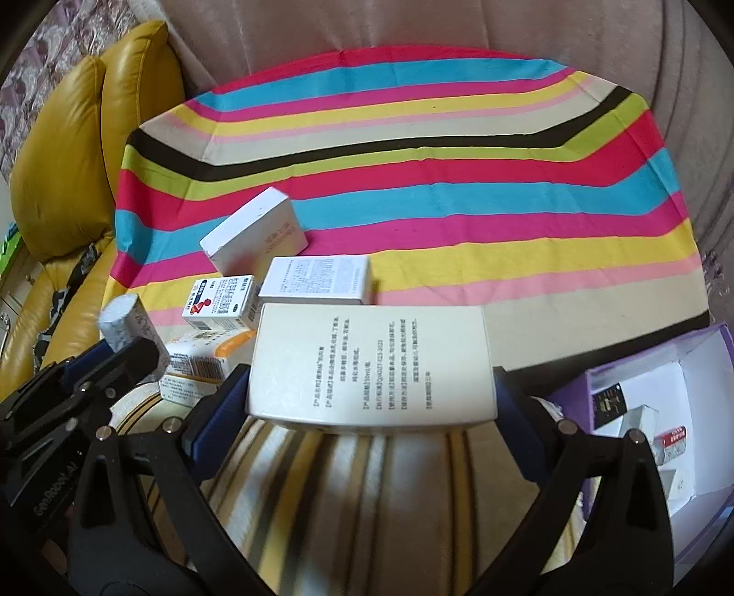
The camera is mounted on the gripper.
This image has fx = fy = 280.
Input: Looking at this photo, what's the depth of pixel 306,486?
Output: 11.5 cm
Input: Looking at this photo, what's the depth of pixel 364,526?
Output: 9.3 cm
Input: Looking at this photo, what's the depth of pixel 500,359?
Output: 18.8 cm
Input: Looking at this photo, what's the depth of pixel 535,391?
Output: 18.0 cm
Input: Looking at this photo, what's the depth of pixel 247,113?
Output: 47.6 cm
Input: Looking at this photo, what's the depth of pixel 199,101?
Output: 43.3 cm
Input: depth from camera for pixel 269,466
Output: 12.7 cm
